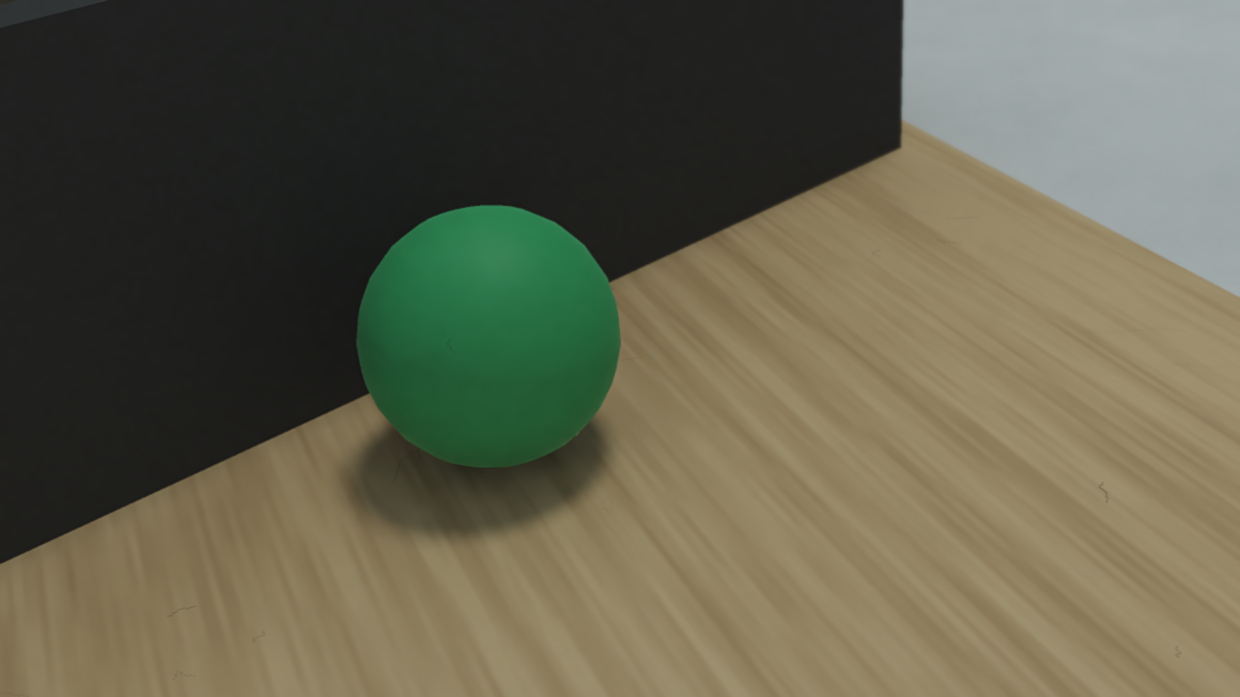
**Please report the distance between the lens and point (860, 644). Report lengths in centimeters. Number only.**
17.9

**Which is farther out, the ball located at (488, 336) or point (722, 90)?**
point (722, 90)

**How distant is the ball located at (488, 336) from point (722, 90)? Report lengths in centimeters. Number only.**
10.1

